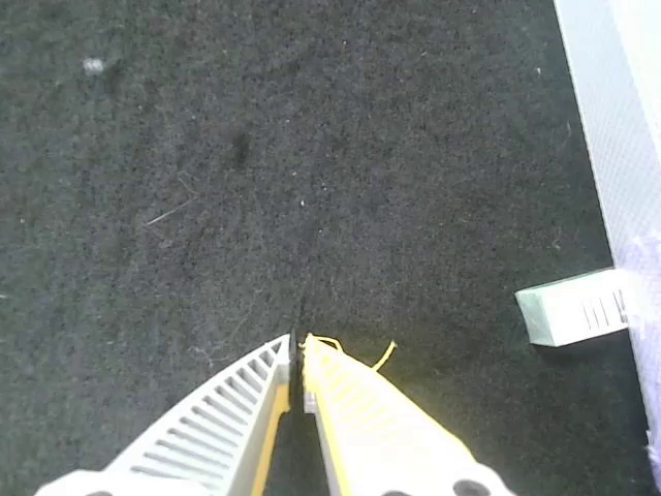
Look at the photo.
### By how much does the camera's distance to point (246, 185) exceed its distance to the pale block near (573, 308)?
0.025 m

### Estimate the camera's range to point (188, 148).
0.173 m

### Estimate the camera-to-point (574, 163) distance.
0.164 m

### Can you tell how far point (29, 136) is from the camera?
0.170 m

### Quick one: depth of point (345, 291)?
0.157 m

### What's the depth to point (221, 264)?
0.164 m

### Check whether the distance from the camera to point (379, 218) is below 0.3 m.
Yes

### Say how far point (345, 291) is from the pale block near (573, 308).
0.070 m

